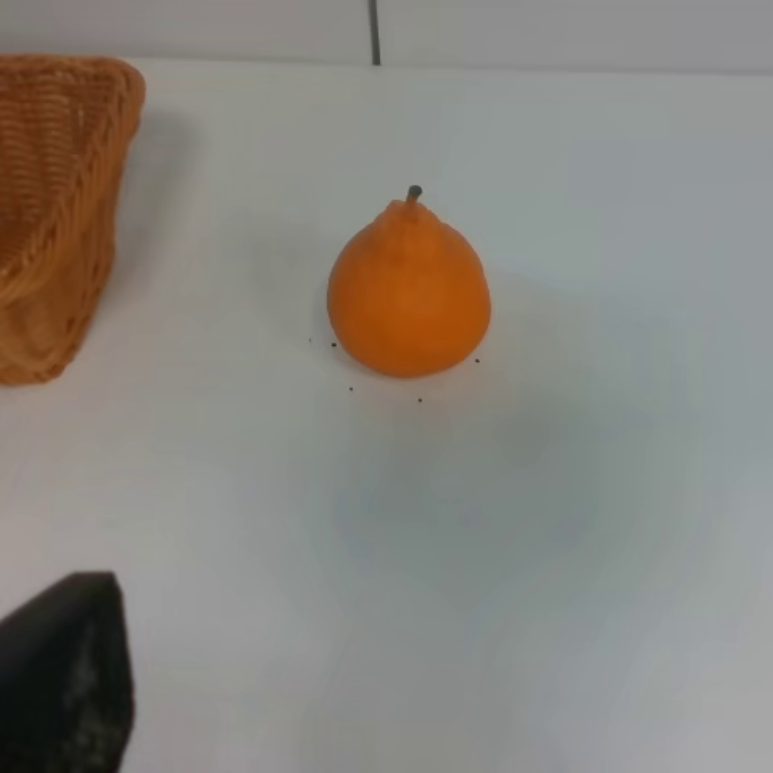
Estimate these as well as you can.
The span of the orange from edge to edge is 0.082m.
Measured from the camera, the orange is 0.461m away.
